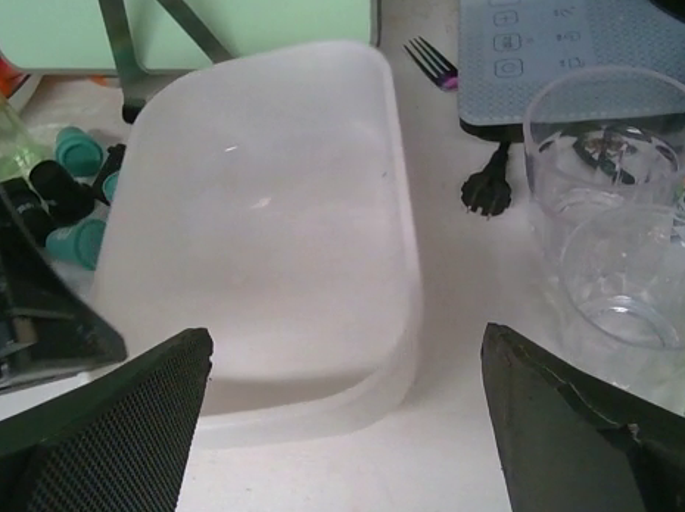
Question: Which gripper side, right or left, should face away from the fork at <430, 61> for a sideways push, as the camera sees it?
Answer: Left.

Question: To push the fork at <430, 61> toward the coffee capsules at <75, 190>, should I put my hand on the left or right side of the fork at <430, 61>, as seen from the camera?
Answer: Right.

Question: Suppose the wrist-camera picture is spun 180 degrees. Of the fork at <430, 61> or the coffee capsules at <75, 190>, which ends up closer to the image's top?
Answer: The coffee capsules.

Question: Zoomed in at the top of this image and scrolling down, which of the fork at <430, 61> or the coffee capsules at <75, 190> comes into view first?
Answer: The fork.

